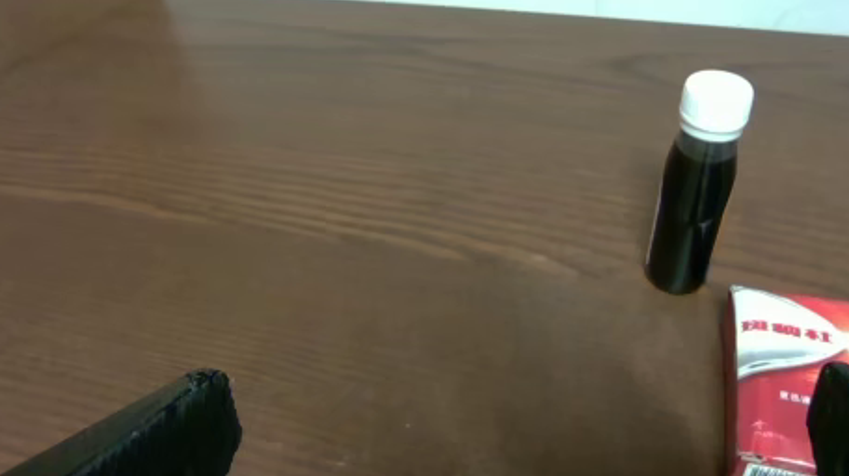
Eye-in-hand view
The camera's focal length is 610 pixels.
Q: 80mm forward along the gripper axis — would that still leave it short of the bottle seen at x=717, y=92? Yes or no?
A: yes
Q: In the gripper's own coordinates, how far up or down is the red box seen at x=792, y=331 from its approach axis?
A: It's 98mm down.
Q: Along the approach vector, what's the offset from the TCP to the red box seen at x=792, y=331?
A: 133mm from the fingertips.
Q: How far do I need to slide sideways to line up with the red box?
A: 121mm right or so.
